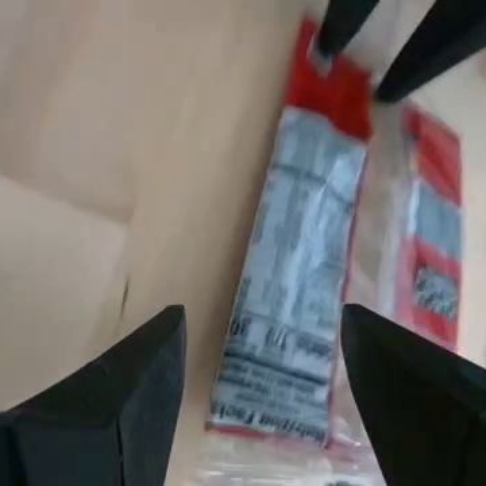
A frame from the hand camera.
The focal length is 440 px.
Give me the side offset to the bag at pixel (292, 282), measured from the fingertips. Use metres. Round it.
right 0.01 m
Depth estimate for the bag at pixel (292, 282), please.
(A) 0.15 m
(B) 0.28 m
(A)
